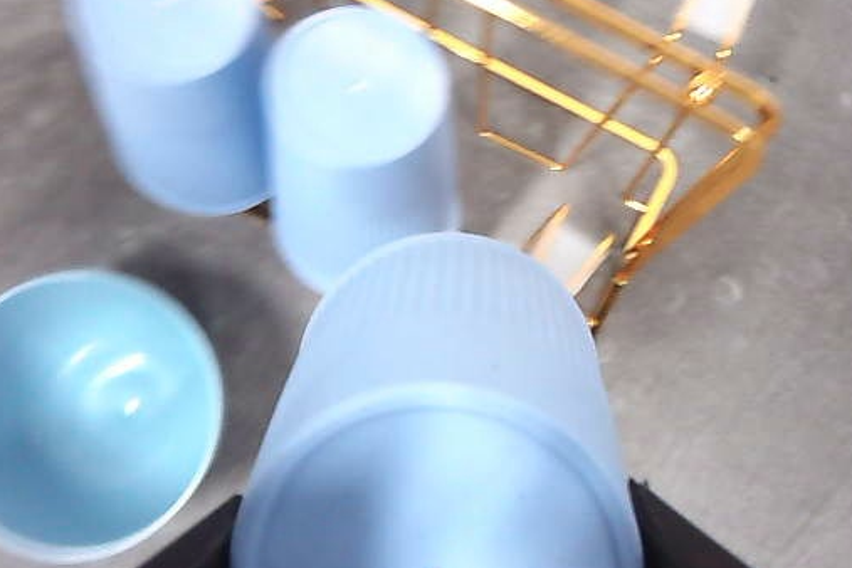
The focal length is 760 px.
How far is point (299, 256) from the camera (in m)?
0.32
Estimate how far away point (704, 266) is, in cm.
37.6
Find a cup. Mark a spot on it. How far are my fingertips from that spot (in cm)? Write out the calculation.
Where the fingertips would meet: pixel (439, 517), depth ≈ 12.3 cm
Cup: pixel (362, 160), depth ≈ 23.3 cm
Ahead = object depth - fingertip depth = 23.3 - 12.3 = 11.0 cm
Right of the fingertips ≈ -2.3 cm
Down from the fingertips ≈ -8.4 cm
Total distance = √(ahead² + right² + down²) = √(11.0² + (-2.3)² + (-8.4)²) = 14.0 cm
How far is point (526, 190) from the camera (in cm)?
38.0
